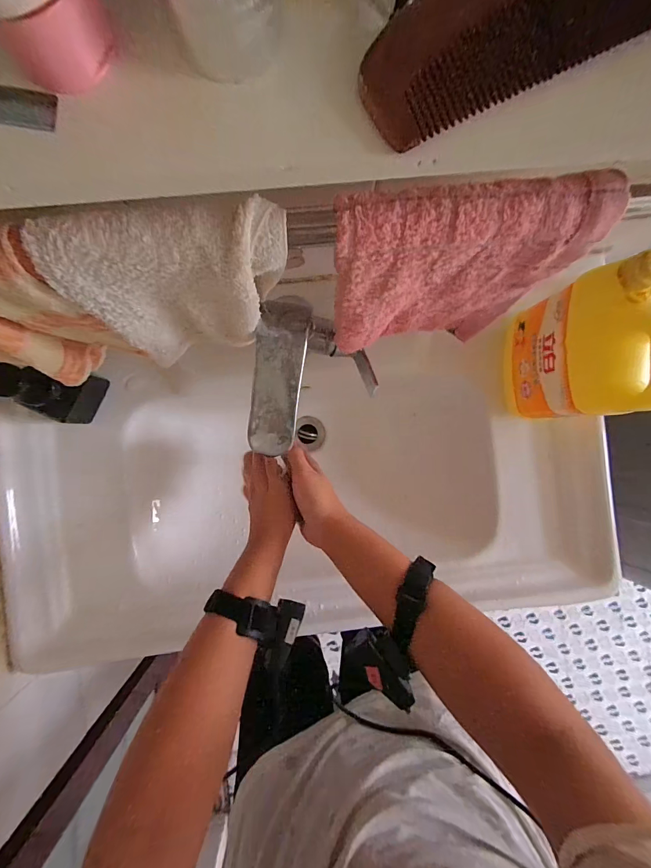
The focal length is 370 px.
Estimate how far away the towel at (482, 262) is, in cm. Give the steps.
Edges: (335, 238), (625, 212)
Actual size ≈ 23.6 cm
Size in the image = sqrt((625 - 335)^2 + (238 - 212)^2) = 291 px
Distance = focal length * actual size / size in the image = 370 * 23.6 / 291 = 30.0 cm
